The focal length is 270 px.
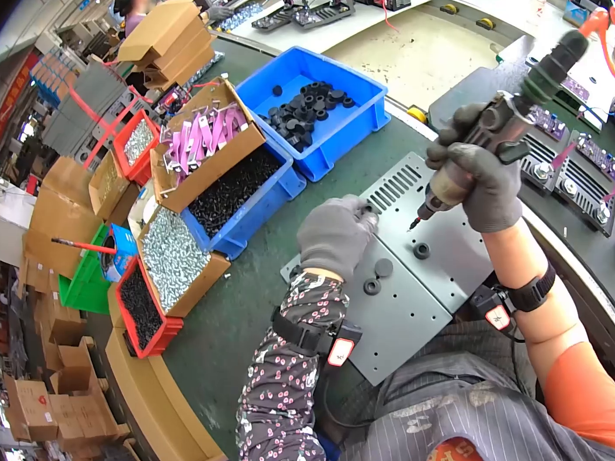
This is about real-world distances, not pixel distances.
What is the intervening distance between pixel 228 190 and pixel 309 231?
0.801 ft

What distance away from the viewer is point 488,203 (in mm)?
196

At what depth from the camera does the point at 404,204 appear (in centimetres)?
39.2

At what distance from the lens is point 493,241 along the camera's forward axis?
0.23 meters

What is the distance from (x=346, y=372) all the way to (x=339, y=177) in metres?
0.32

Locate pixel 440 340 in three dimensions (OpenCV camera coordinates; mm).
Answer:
(274, 233, 479)

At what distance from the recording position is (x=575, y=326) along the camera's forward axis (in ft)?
0.61

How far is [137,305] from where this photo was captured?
505 mm

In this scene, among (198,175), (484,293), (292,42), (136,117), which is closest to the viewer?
(484,293)

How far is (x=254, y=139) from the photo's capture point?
42.5cm

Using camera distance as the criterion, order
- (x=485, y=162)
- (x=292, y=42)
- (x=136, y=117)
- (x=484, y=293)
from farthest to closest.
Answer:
1. (x=292, y=42)
2. (x=136, y=117)
3. (x=484, y=293)
4. (x=485, y=162)

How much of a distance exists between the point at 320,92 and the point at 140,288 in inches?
22.96

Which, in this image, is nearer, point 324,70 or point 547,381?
point 547,381

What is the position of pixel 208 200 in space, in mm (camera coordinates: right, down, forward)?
(-190, -58, 485)

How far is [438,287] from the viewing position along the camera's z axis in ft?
1.11

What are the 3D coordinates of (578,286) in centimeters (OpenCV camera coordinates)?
(46.6, 9.4, 27.9)

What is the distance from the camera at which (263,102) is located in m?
0.59

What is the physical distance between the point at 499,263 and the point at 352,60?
724 millimetres

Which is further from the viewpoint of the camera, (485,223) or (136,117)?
(136,117)

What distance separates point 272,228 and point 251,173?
4.40 inches

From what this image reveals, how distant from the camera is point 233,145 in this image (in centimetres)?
41.3

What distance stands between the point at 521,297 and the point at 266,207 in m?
0.40
